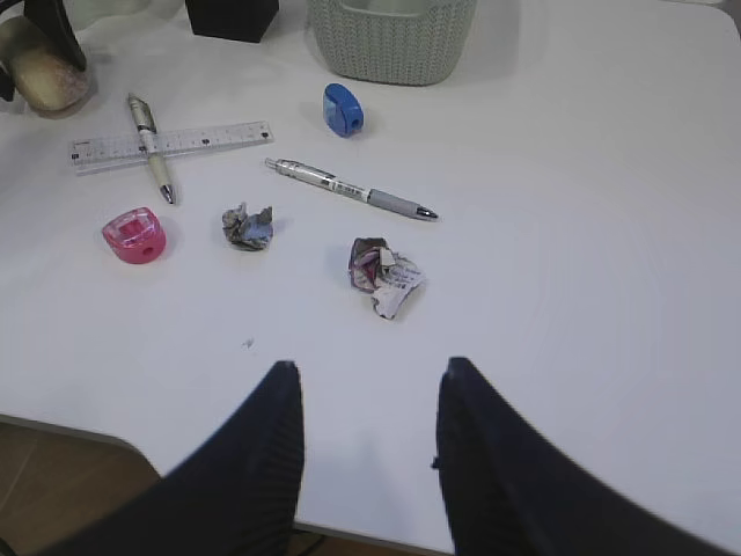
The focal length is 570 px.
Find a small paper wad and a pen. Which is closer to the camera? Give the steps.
Small paper wad: pixel (382, 272), depth: about 38.8 cm
Pen: pixel (296, 170), depth: about 45.8 cm
Compare the depths: 38.8 < 45.8
Answer: small paper wad
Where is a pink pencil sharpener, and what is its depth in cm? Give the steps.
Position in the image: (134, 234)
Edges: (122, 215), (151, 259)
Span in pixels = sqrt((151 - 122)^2 + (259 - 215)^2) = 53 px
Actual span: about 4.0 cm
Depth = focal length * actual span / span in pixels = 570 * 4.0 / 53 = 43.0 cm
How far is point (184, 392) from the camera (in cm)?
35.2
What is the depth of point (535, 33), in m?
0.593
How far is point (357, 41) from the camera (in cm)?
50.1
